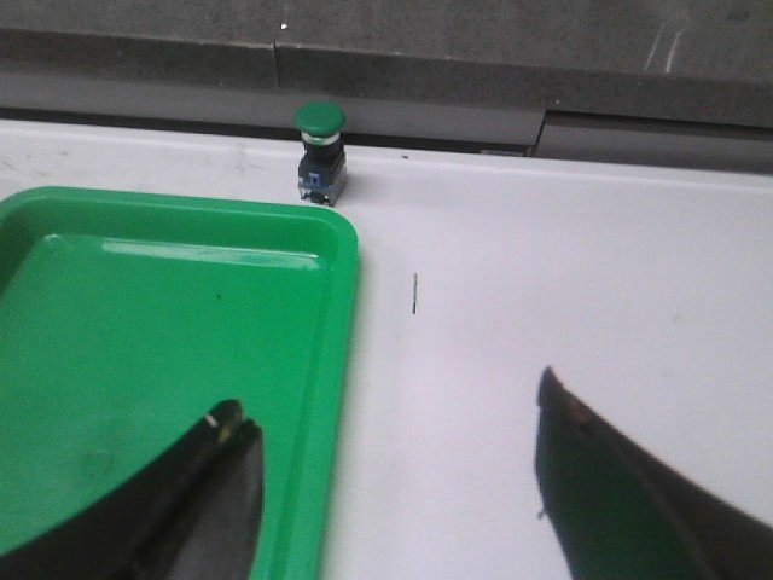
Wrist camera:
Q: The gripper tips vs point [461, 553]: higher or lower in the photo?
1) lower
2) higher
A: 2)
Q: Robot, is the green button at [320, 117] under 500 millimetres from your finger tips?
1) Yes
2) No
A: 1)
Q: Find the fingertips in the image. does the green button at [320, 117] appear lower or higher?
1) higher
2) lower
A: 1)
